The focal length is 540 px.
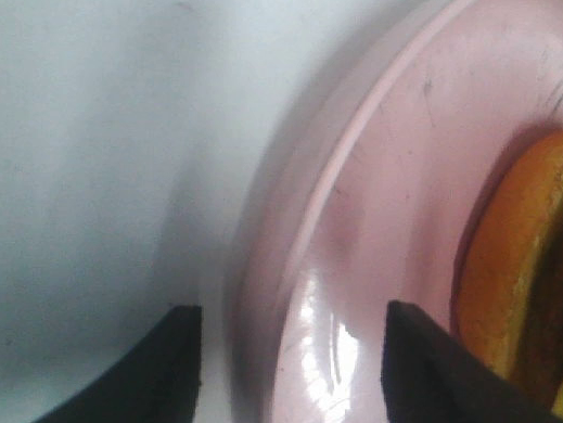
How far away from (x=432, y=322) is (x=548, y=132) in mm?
121

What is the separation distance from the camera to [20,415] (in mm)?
116

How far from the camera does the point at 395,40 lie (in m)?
0.138

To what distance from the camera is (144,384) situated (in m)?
0.084

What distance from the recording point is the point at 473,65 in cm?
16.4

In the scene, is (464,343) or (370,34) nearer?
(370,34)

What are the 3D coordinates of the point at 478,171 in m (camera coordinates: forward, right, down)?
(0.179, 0.066, -0.013)

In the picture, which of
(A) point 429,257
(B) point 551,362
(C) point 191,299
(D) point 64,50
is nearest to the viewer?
(D) point 64,50

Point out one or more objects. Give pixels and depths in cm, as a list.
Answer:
- round pink plate (380, 181): 15.3 cm
- burger (553, 268): 15.6 cm

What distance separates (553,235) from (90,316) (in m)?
0.129

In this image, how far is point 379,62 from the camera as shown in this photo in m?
0.135

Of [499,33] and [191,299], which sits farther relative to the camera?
[499,33]

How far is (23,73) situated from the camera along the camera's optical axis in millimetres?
101

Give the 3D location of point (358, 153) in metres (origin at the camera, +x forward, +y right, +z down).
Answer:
(0.145, 0.021, -0.016)

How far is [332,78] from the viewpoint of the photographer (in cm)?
14.3

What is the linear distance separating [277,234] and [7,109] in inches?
2.42

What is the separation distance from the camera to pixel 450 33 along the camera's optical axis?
0.505 feet

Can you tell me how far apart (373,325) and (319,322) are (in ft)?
0.076
